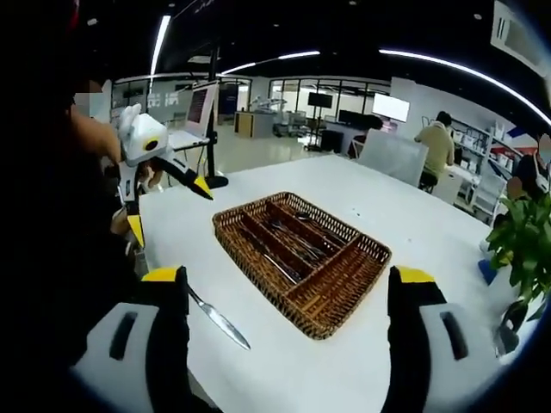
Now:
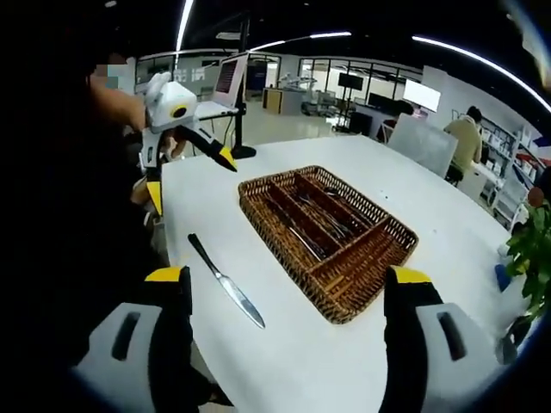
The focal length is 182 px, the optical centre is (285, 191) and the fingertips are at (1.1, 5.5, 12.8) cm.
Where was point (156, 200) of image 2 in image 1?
[137, 232]
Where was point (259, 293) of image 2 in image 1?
[241, 318]
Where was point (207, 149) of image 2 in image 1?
[182, 178]
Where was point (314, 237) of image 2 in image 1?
[288, 262]
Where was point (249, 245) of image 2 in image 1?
[227, 274]
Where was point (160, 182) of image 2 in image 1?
[139, 215]
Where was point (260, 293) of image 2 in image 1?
[242, 318]
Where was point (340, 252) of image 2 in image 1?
[313, 274]
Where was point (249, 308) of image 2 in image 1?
[233, 332]
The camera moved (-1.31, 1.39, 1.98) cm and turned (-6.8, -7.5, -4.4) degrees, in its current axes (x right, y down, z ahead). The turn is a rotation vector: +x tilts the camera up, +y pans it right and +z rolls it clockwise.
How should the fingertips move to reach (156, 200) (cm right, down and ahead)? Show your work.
In image 1: (137, 232)
Lens distortion: too large to triangulate
Depth ≈ 20.6 cm
Right of the camera ≈ -17.9 cm
Down from the camera ≈ 1.2 cm
From the fingertips = (right, down, depth) - fingertips = (-17.9, 1.2, 20.6) - (1.1, 5.5, 12.8) = (-19.0, -4.3, 7.8) cm
Is that point where the fingertips would close? no
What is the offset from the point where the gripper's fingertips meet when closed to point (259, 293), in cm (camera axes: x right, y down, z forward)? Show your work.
In image 1: (241, 318)
Lens distortion: too large to triangulate
Depth ≈ 25.1 cm
Right of the camera ≈ -4.0 cm
Down from the camera ≈ 16.1 cm
From the fingertips = (right, down, depth) - fingertips = (-4.0, 16.1, 25.1) - (1.1, 5.5, 12.8) = (-5.1, 10.6, 12.3) cm
Is that point where the fingertips would close? no
